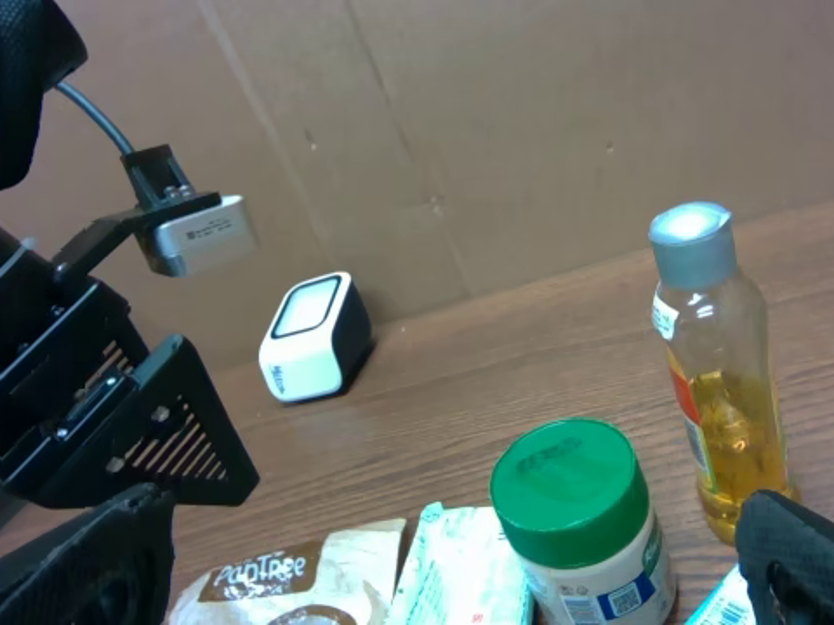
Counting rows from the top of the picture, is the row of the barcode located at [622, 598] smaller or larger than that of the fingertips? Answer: larger
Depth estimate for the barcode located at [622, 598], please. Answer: 23.0 cm
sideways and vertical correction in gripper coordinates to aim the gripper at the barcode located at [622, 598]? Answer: right by 6.3 cm, down by 13.2 cm
